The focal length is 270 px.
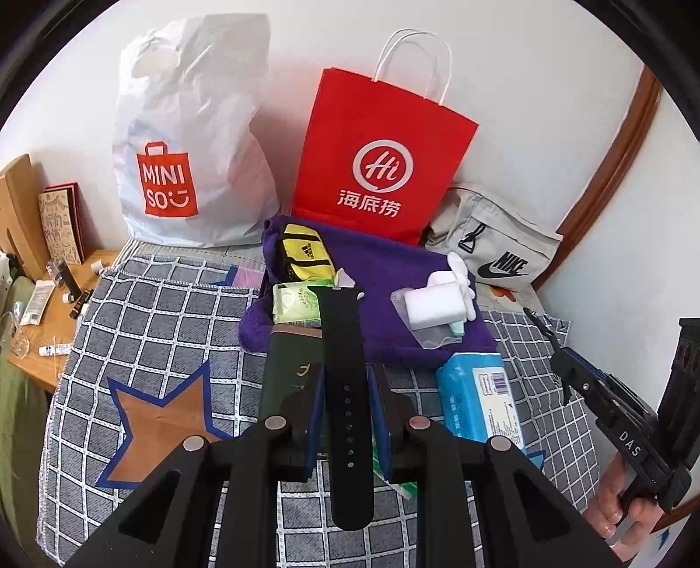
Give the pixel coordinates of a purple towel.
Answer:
(394, 267)

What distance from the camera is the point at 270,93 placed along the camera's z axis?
1.051 ft

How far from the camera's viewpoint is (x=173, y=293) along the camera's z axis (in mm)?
298

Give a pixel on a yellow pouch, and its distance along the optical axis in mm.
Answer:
[306, 258], 360 mm

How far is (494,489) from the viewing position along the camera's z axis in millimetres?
49

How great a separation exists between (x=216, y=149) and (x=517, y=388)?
1.751ft

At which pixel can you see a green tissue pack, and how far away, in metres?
(295,302), 0.300 metres

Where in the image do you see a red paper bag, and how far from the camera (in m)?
[381,166], 0.340 m

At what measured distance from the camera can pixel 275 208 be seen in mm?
393

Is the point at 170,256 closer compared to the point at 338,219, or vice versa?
the point at 170,256

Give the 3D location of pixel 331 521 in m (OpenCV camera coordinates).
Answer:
(-0.014, 0.211, 0.197)

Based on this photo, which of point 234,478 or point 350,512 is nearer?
point 234,478

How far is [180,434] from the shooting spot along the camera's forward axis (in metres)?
0.206

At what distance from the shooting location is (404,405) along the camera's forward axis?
87mm

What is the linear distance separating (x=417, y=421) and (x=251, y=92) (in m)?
0.307

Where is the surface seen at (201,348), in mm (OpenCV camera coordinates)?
(-164, 51, 272)

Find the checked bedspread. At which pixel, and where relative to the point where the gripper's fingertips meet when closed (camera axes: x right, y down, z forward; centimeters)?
[153,332], offset (-22.9, 0.0, 13.0)

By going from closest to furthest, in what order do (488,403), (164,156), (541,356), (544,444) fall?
1. (164,156)
2. (488,403)
3. (544,444)
4. (541,356)

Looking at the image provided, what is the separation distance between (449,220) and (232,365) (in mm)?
419

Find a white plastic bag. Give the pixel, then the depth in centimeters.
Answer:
(184, 153), 21.2 centimeters

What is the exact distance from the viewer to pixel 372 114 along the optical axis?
27.9 centimetres

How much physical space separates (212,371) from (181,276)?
5.70 inches

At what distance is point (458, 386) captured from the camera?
11.27 inches
